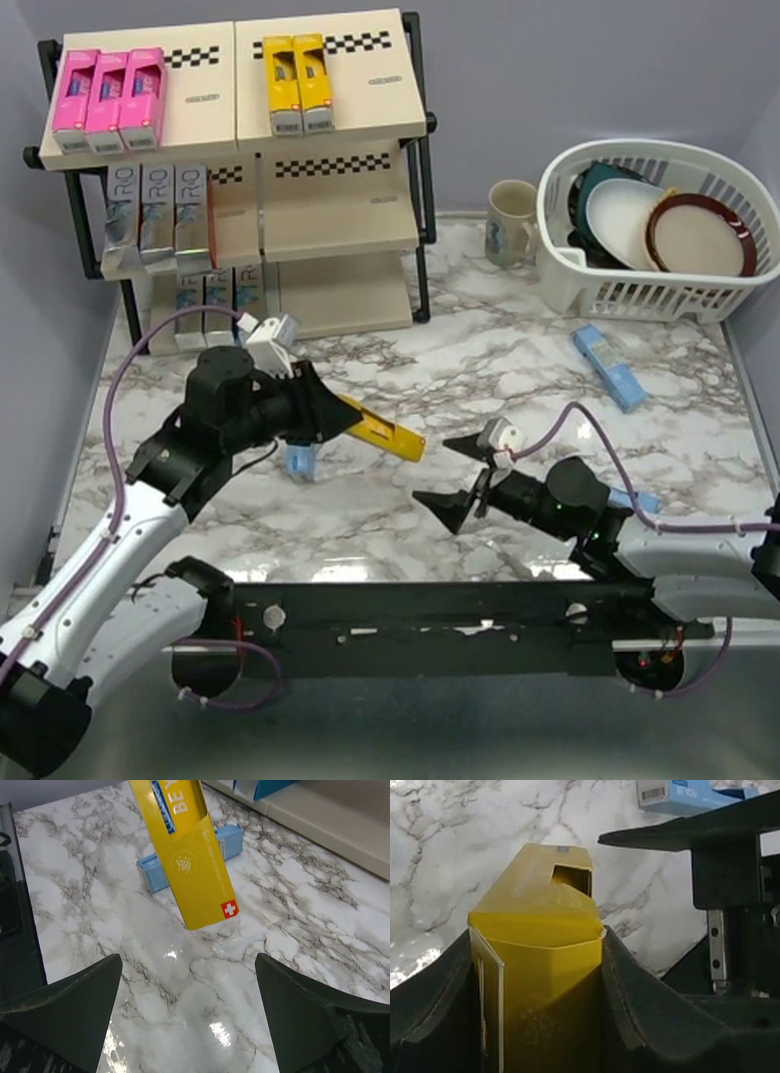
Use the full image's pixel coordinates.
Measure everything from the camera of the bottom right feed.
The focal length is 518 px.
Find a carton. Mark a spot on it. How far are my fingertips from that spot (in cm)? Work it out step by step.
Where the fingertips would meet: pixel (545, 933), depth: about 14.9 cm
Carton: pixel (538, 902), depth: about 12.8 cm
Forward = object depth - fingertip depth = 12.8 - 14.9 = -2.1 cm
Right of the fingertips: about -0.1 cm
Down from the fingertips: about -1.0 cm
Straight-line distance = sqrt(forward^2 + right^2 + down^2) = sqrt((-2.1)^2 + (-0.1)^2 + (-1.0)^2) = 2.3 cm
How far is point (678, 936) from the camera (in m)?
0.506
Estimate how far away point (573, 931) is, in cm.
11.5
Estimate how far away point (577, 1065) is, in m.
0.112
